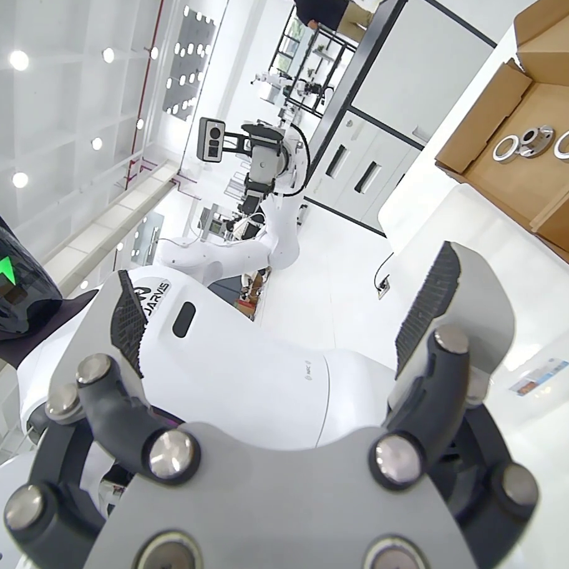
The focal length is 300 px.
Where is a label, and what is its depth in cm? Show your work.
Location: (551, 367)
Endpoints: (514, 392), (561, 360)
Span in pixels = sqrt((561 - 514)^2 + (392 - 360)^2) = 57 px
True span: about 6.7 cm
Distance from the camera = focal length * true span / span in pixels = 300 * 6.7 / 57 = 35.3 cm
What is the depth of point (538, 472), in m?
0.299
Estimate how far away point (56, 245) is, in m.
5.727
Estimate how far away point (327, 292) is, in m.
3.244
